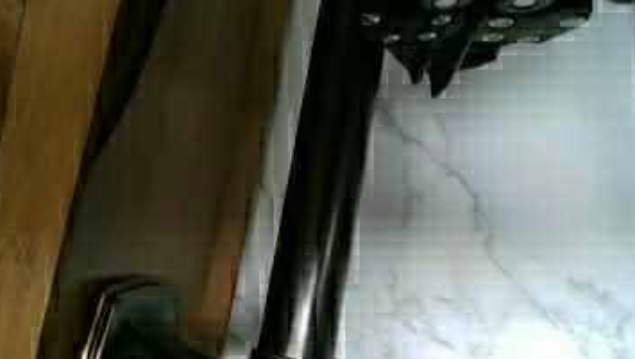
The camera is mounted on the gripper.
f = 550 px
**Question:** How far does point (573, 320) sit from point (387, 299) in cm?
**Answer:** 6.8 cm

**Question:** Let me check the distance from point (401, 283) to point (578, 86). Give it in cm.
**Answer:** 10.2 cm

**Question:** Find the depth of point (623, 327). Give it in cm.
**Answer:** 20.0 cm

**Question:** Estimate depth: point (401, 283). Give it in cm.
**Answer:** 21.3 cm

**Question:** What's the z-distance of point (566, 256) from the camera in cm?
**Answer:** 20.6 cm

